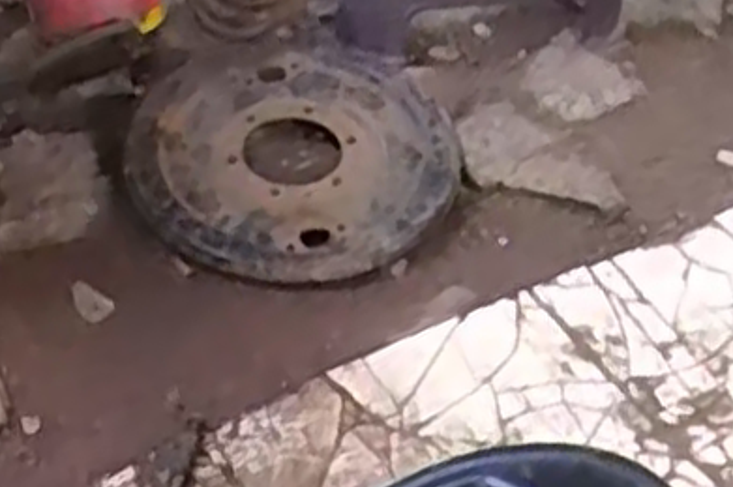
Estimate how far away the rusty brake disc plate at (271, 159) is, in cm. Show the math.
Edges: (122, 159), (461, 159)
Actual size ≈ 32.2 cm
Apparent size = 461 - 122 = 339 px
Focal length ≈ 1260 px
Distance from the camera = focal length × actual size / apparent size = 1260 × 32.2 / 339 = 119.7 cm
